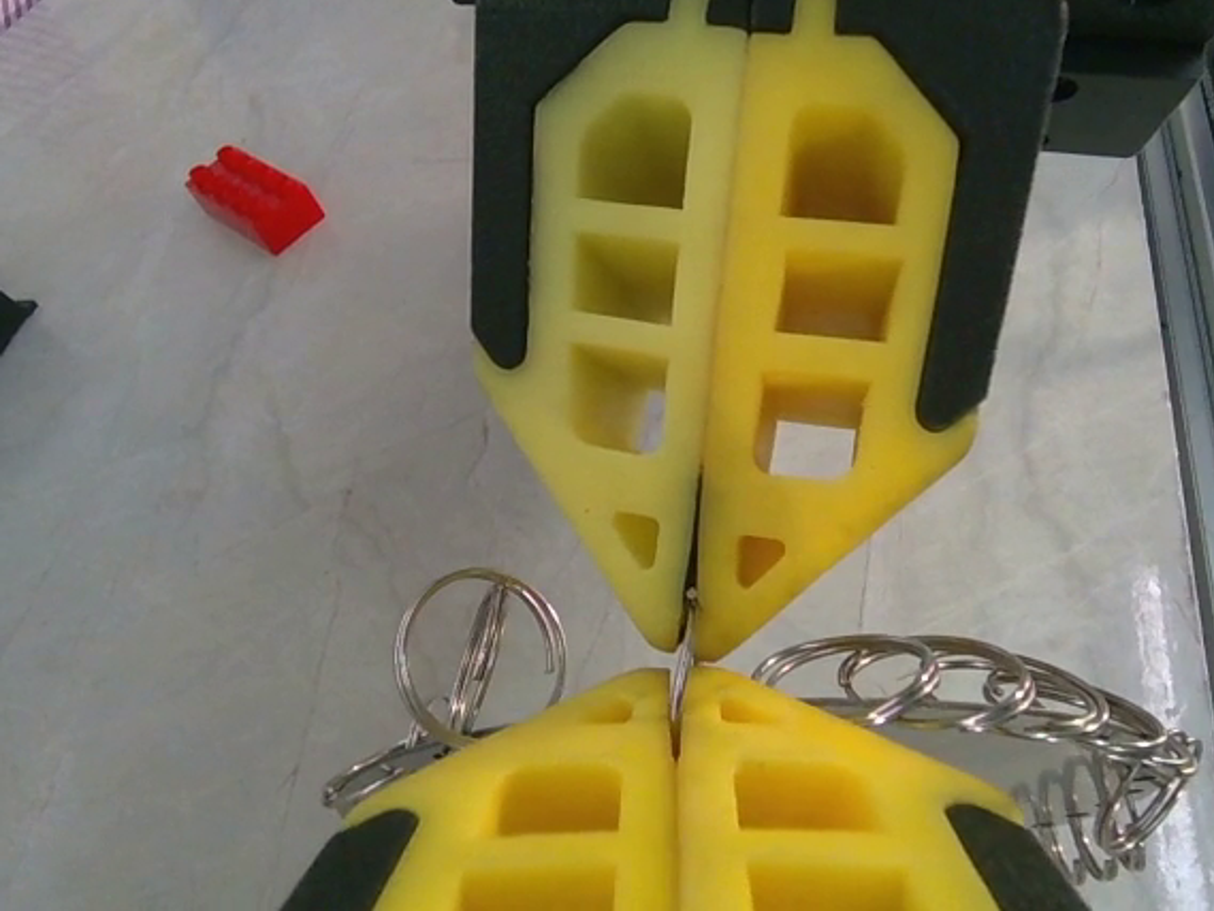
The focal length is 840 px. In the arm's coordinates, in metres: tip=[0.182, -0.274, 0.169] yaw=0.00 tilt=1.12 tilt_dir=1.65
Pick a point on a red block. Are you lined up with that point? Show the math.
Red block: pixel (248, 195)
Spot straight below the gripper: (677, 718)
Gap right in the image ≈ -0.219 m
Gap up in the image ≈ 0.285 m
Image right, in the arm's axes = (cos(yaw), sin(yaw)) = (cos(0.00), sin(0.00)) = (1.000, 0.000)
Image up, in the arm's axes = (-sin(yaw), cos(yaw)) = (0.000, 1.000)
Move = gap right × image right + gap up × image up = -0.219 × (1.000, 0.000) + 0.285 × (0.000, 1.000) = (-0.219, 0.285) m
Target = tip + move = (0.182, -0.274) + (-0.219, 0.285) = (-0.037, 0.011) m
Distance to move = √((-0.219)² + 0.285²) = 0.359 m
Lined up (within 0.02 m)? 0.359 ≥ 0.02, so no
